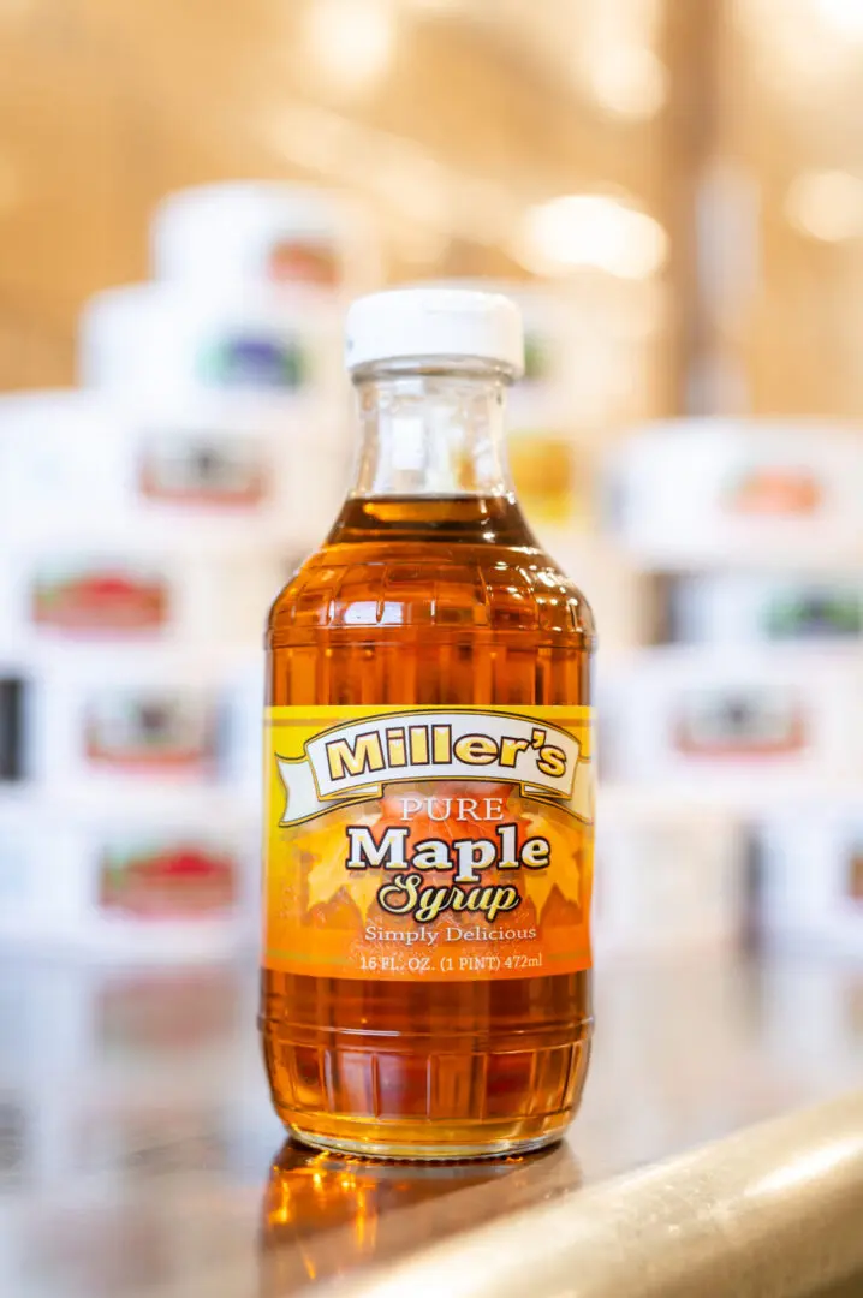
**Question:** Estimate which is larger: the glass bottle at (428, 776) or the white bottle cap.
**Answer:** the glass bottle

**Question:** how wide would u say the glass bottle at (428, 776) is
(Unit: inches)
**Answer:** 2.7 inches

